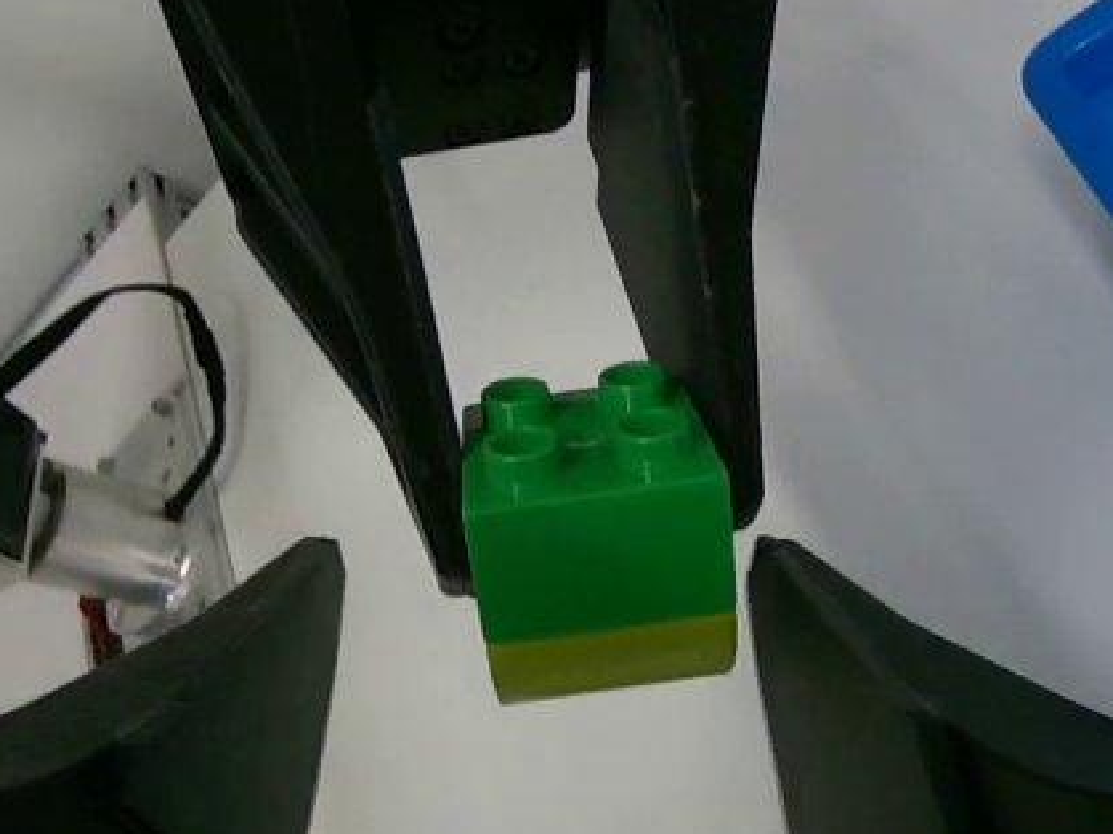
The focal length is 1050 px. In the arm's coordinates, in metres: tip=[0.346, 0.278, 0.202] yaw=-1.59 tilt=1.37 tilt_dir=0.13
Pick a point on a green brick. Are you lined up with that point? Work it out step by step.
Green brick: pixel (593, 492)
Spot straight below the gripper: (544, 565)
Error right in the image ≈ 0.022 m
Error up in the image ≈ -0.001 m
Image right, in the arm's axes = (cos(yaw), sin(yaw)) = (cos(-1.59), sin(-1.59)) = (-0.019, -1.000)
Image up, in the arm's axes = (-sin(yaw), cos(yaw)) = (1.000, -0.019)
Move = error right * image right + error up * image up = 0.022 * (-0.019, -1.000) + (-0.001) * (1.000, -0.019) = (-0.001, -0.022) m
Target = tip + move = (0.346, 0.278) + (-0.001, -0.022) = (0.345, 0.256) m
Distance to move = sqrt((-0.001)^2 + (-0.022)^2) = 0.022 m
Lined up (within 0.02 m)? 0.022 >= 0.02, so no
